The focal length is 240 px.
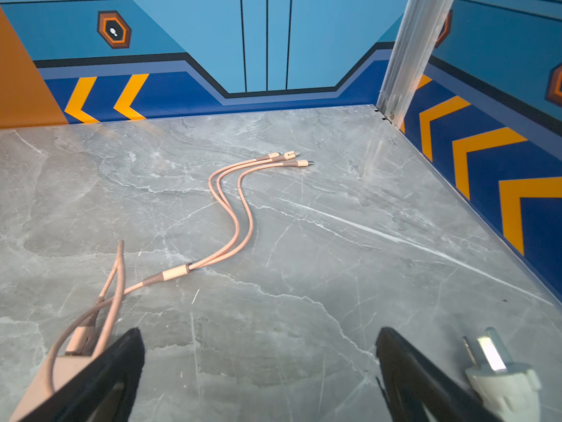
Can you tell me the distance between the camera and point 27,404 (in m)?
0.117

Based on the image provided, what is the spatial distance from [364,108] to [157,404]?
0.449m

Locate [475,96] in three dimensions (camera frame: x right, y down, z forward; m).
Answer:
(0.249, -0.138, 0.327)

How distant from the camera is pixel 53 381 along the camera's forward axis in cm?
12.5

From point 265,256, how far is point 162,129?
26.9cm

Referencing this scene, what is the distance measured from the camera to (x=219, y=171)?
290mm

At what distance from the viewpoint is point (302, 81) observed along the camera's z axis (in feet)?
1.385

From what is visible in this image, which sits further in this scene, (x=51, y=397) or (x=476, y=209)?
(x=476, y=209)

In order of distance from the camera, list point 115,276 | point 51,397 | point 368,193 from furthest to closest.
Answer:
point 368,193 > point 115,276 > point 51,397

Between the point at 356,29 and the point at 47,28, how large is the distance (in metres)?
0.460

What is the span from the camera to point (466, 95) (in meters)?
0.339

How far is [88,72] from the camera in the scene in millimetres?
346

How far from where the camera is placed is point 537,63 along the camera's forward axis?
26.3 centimetres

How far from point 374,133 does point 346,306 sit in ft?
0.868

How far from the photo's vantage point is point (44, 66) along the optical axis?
329mm

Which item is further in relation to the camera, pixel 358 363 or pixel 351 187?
pixel 351 187

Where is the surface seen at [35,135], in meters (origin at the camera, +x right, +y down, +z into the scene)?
(-0.378, -0.107, 0.327)
